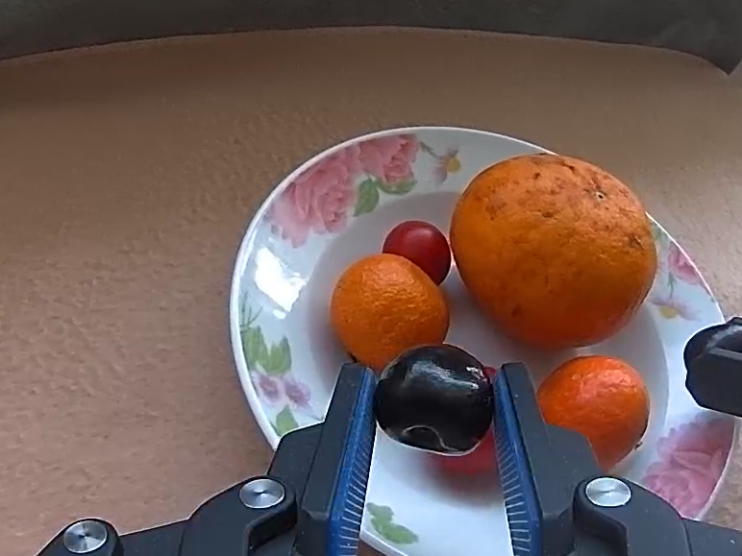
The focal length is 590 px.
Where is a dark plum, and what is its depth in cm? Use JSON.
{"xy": [432, 390], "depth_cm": 11.2}
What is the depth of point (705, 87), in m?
0.409
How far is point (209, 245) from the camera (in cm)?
20.6
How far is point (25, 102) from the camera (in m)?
0.218
